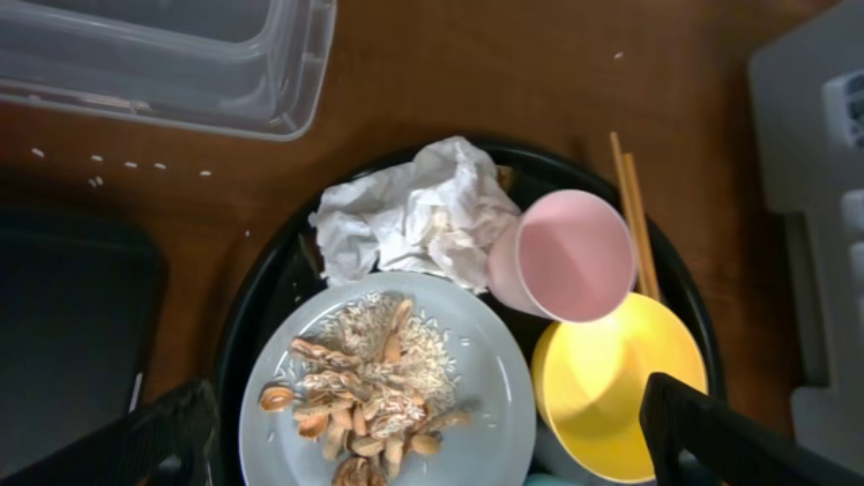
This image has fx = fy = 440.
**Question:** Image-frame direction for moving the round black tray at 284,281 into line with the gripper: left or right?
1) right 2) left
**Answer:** 1)

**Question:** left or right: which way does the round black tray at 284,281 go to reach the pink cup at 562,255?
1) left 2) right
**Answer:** 2)

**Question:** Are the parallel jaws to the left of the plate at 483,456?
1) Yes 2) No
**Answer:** 1)

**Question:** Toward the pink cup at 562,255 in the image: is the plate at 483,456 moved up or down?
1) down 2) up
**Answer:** 2)

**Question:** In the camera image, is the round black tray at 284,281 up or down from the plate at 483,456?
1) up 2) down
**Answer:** 1)

